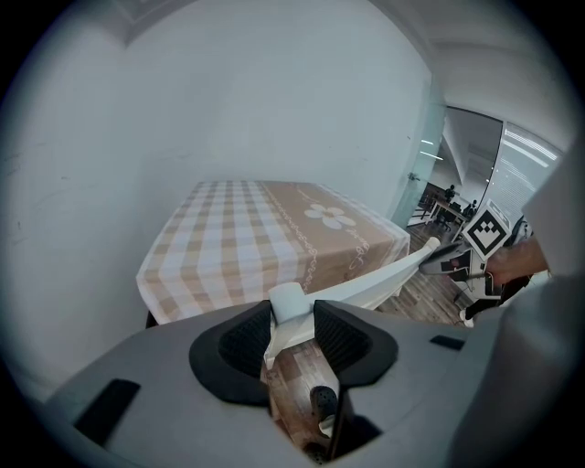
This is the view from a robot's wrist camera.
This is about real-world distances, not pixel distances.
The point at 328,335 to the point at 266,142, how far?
They're about 853 mm apart.

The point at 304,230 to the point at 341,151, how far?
They're about 860 mm apart.

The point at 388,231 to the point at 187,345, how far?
They're about 562 mm apart.

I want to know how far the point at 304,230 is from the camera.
That's 354 mm.

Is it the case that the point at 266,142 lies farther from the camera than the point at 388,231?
yes

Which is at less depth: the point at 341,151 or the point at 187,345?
It's the point at 187,345.

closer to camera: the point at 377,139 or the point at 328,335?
The point at 328,335 is closer to the camera.

